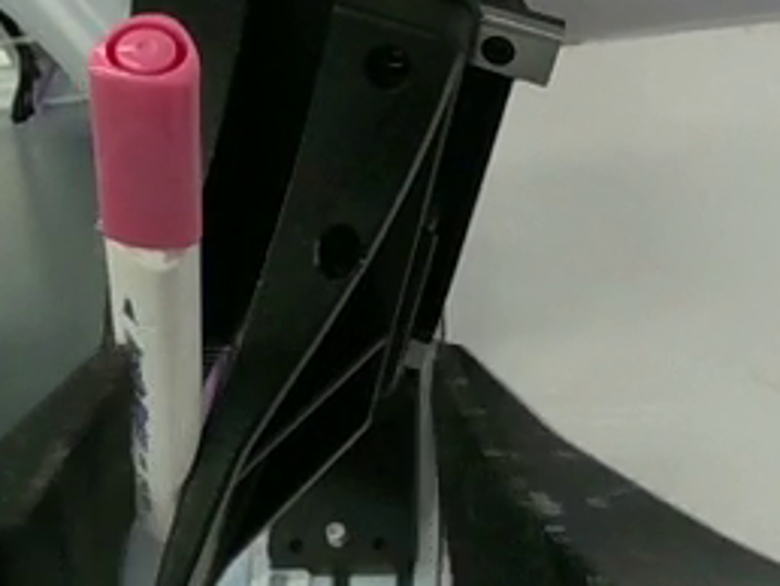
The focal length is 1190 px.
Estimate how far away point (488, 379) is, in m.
0.134
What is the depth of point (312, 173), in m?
0.198
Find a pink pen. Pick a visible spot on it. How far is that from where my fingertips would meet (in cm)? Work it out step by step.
Where the fingertips would meet: at (279, 380), depth ≈ 14.9 cm
Pink pen: at (149, 152), depth ≈ 13.8 cm
Forward = object depth − fingertip depth = 13.8 − 14.9 = -1.1 cm
Right of the fingertips ≈ -1.5 cm
Down from the fingertips ≈ -2.8 cm
Straight-line distance = √(forward² + right² + down²) = √((-1.1)² + (-1.5)² + (-2.8)²) = 3.4 cm
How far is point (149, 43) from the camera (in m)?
0.133
